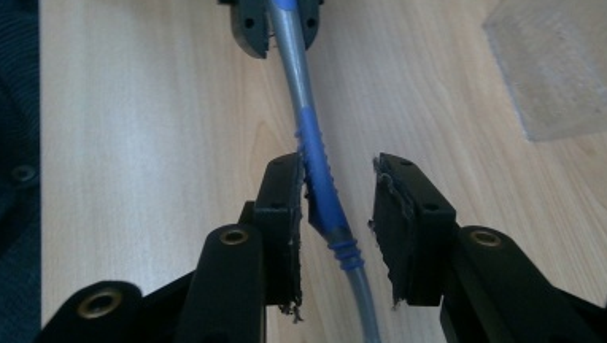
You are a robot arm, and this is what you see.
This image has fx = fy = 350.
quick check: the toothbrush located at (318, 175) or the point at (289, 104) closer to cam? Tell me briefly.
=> The toothbrush located at (318, 175) is nearer.
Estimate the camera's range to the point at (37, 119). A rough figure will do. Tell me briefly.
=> The camera is 225mm from the point at (37, 119).
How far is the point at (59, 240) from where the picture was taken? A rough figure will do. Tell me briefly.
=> 184mm or so.
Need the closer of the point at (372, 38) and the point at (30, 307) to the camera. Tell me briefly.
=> Pretty sure it's the point at (30, 307).
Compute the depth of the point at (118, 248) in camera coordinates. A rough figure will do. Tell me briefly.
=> Roughly 186mm from the viewpoint.
